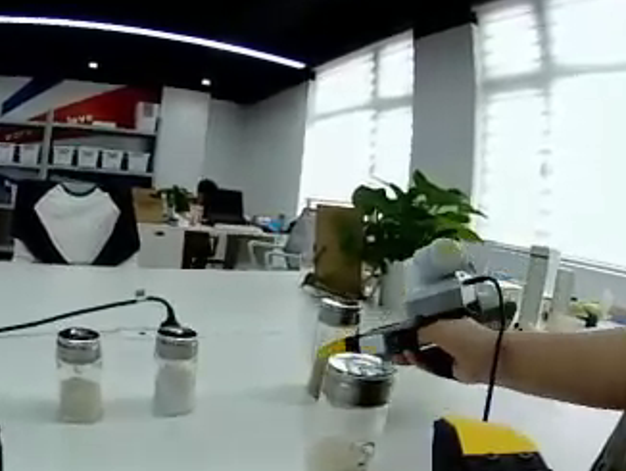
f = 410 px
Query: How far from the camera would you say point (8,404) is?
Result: 29.5 centimeters from the camera.
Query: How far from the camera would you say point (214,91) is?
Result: 542.1 centimeters from the camera.
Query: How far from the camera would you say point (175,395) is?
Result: 37.2 centimeters from the camera.
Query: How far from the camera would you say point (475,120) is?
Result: 263.9 centimeters from the camera.
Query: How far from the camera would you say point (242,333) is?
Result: 69.0 centimeters from the camera.
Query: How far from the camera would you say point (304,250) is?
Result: 311.3 centimeters from the camera.
